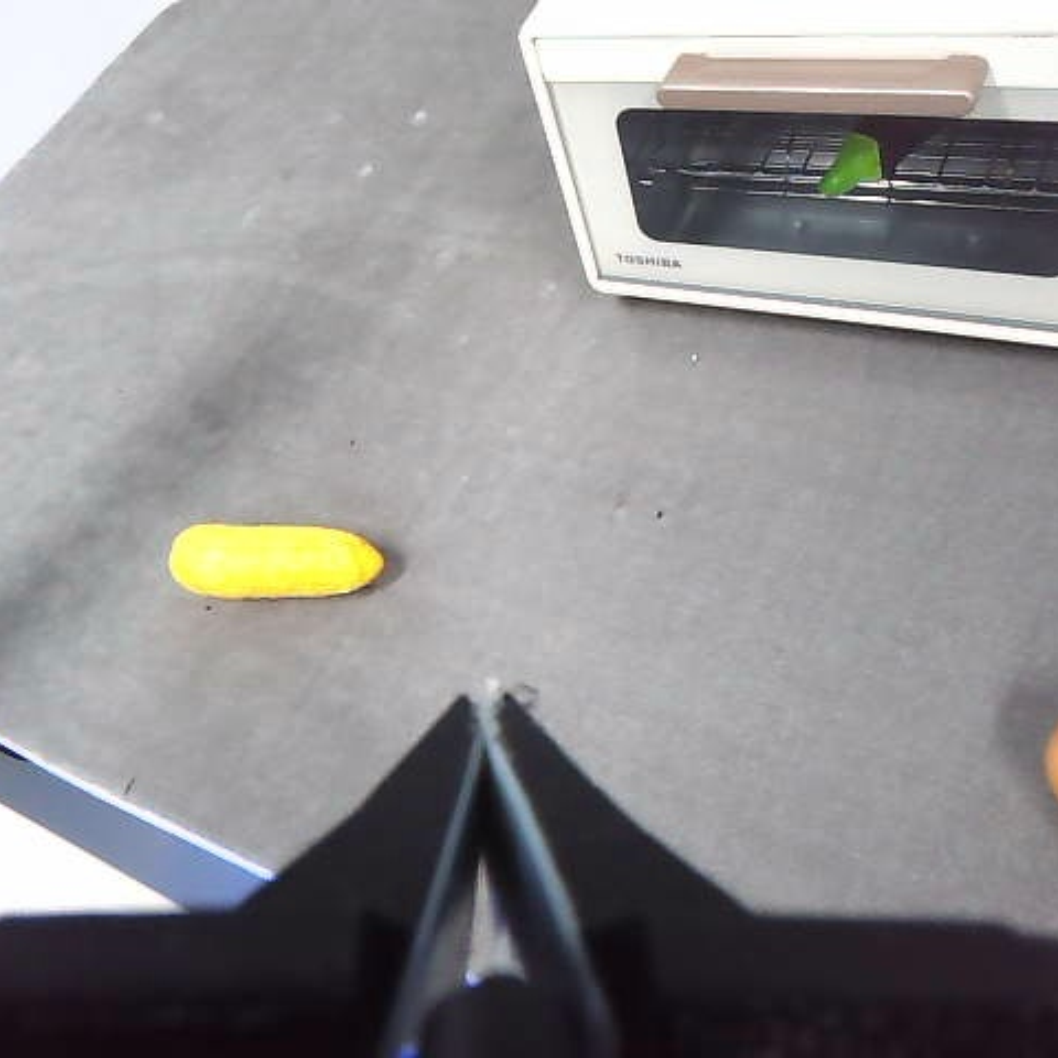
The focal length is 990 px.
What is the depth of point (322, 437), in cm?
65.6
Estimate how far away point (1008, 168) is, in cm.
44.1
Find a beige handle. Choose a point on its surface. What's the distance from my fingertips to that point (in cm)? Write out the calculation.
Where the fingertips would meet: pixel (488, 718), depth ≈ 13.4 cm
Beige handle: pixel (796, 87), depth ≈ 41.9 cm
Forward = object depth - fingertip depth = 41.9 - 13.4 = 28.5 cm
Right of the fingertips ≈ 12.9 cm
Down from the fingertips ≈ -21.0 cm
Distance = √(forward² + right² + down²) = √(28.5² + 12.9² + (-21.0)²) = 37.7 cm
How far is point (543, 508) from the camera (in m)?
0.57
